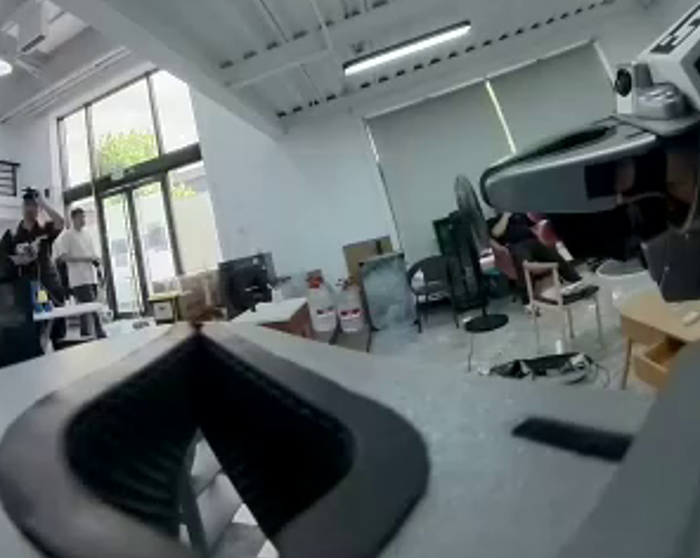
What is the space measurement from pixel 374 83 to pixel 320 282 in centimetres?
271.2

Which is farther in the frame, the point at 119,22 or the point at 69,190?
the point at 69,190

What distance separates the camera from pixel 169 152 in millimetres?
5185

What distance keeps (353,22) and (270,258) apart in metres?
3.163

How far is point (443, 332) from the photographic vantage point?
4076mm

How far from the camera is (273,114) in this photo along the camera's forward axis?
168.78 inches

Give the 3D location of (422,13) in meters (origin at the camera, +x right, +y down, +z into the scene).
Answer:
(0.798, -2.112, 2.643)

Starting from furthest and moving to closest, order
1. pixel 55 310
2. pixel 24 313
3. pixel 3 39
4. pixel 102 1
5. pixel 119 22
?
1. pixel 3 39
2. pixel 55 310
3. pixel 24 313
4. pixel 119 22
5. pixel 102 1

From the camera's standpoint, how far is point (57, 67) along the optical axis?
4.232 metres

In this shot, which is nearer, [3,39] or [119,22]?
[119,22]

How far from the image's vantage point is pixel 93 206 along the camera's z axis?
5.437m

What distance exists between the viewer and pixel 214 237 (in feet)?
17.905

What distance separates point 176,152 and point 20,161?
410.6cm

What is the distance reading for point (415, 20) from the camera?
294.6 centimetres

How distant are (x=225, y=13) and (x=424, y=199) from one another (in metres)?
3.594

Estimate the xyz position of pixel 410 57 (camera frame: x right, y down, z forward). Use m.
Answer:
(0.928, -2.573, 4.065)

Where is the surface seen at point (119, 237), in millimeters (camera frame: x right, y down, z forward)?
(-4006, -526, 5531)

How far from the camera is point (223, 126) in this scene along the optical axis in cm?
475.9

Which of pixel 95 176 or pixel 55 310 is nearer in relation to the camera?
pixel 55 310

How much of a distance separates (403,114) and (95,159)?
5580 mm

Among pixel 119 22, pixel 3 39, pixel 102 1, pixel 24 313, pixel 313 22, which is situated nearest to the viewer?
pixel 102 1

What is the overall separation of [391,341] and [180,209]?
3.809 metres

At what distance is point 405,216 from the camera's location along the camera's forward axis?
499.9 cm
